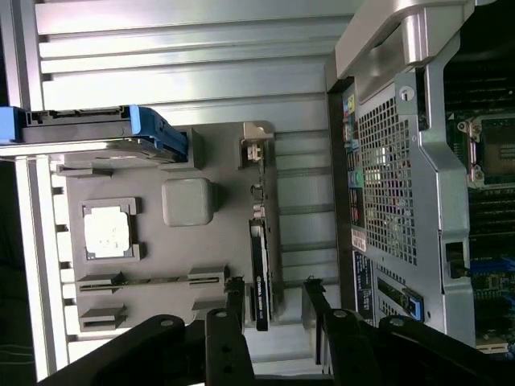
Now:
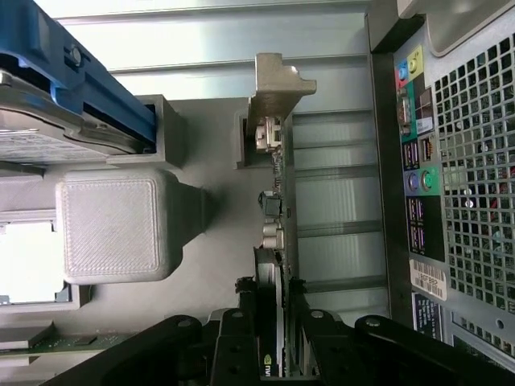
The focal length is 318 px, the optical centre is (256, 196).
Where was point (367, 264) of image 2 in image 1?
[325, 233]
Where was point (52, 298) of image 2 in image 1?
[122, 254]
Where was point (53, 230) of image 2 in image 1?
[121, 211]
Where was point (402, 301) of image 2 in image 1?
[346, 256]
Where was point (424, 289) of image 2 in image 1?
[359, 247]
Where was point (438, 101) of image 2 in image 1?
[360, 130]
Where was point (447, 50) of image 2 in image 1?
[364, 100]
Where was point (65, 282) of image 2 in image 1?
[130, 244]
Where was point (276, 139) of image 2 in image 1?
[258, 156]
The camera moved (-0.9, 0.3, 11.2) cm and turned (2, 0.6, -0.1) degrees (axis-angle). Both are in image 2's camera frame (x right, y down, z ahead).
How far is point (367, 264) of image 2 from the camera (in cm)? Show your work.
Match in image 1: (325, 233)
Lens distortion: small
With the camera's turn undone = (325, 233) rotated by (-2, -0.6, 0.1) degrees = (322, 244)
Parallax in x = 322 - 367 = -45 px
Pixels from centre = 322 - 256 = 66 px
Depth = (focal length · move right - pixels from centre · move ahead) / parallax = (318 · (-0.9) - 66 · 11.2) / (-45) = (-286.2 - 739.2) / (-45) = -1025.4 / (-45) = 22.8 cm
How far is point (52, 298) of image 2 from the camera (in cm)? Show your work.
Match in image 1: (122, 254)
Lens distortion: small
With the camera's turn undone = (122, 254) rotated by (-2, -0.6, 0.1) degrees = (117, 266)
Parallax in x = 117 - 52 = 65 px
Pixels from centre = 117 - 256 = -139 px
Depth = (focal length · move right - pixels from centre · move ahead) / parallax = (318 · (-0.9) - (-139) · 11.2) / 65 = (-286.2 - (-1556.8)) / 65 = 1270.6 / 65 = 19.5 cm
